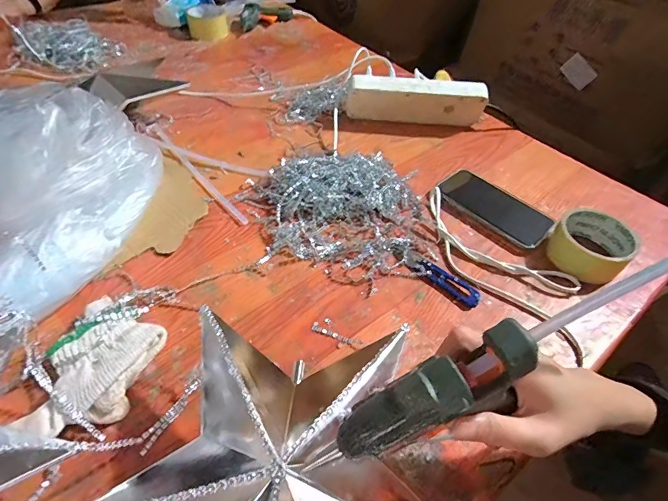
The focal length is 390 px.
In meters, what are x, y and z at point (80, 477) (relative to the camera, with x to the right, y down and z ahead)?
(-0.197, 0.176, 0.304)

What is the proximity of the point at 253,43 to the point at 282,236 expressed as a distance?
1.838 ft

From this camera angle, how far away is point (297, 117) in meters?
0.681

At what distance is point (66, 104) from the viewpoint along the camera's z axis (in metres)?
0.408

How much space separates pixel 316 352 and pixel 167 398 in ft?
0.455

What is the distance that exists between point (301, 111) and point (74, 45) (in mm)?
464

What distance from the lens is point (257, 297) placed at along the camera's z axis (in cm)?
42.2

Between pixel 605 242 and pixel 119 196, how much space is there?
59.5 cm

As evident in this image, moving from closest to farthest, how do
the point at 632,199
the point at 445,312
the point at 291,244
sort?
the point at 445,312, the point at 291,244, the point at 632,199

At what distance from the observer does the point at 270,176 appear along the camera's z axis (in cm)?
54.5

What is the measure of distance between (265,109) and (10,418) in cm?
55.0

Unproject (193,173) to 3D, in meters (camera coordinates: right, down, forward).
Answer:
(-0.201, -0.110, 0.562)

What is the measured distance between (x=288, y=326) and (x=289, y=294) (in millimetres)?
41

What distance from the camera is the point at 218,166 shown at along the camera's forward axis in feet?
1.872

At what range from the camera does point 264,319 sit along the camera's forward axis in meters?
0.402

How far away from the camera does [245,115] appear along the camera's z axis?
2.187ft

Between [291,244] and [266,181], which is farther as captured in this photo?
[266,181]

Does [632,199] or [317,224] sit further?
[632,199]

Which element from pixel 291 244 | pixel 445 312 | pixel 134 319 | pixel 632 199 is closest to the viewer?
pixel 134 319

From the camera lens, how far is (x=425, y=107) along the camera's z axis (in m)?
0.666

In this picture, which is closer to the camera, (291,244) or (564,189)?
(291,244)

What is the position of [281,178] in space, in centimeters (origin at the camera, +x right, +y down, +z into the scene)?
(-7.2, -9.9, 53.5)

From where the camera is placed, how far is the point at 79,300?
1.339ft
